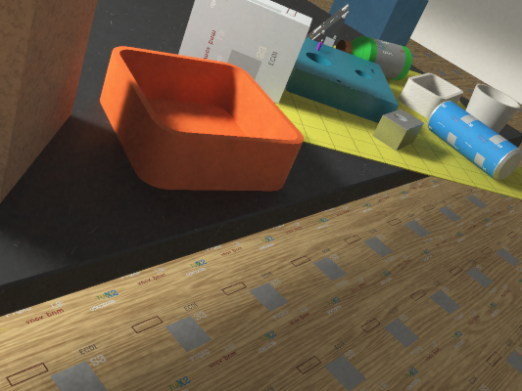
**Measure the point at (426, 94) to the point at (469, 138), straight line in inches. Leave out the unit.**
5.4

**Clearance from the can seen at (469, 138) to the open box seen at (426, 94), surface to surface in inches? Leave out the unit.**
1.4

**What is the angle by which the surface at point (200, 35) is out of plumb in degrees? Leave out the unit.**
0

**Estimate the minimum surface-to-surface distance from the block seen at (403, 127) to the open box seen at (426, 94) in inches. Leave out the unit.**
5.0

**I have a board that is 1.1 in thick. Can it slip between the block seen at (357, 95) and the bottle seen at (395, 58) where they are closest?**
no

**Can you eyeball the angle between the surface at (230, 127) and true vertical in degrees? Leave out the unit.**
90

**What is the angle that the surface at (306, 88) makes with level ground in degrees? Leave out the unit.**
90

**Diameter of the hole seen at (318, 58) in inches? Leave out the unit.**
1.6

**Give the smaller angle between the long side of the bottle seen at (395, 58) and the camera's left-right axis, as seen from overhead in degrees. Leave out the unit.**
22

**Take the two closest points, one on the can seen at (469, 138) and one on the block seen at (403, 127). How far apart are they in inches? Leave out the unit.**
2.2

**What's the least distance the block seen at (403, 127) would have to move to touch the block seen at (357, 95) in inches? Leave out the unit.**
0.2

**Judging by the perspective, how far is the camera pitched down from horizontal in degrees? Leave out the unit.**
30

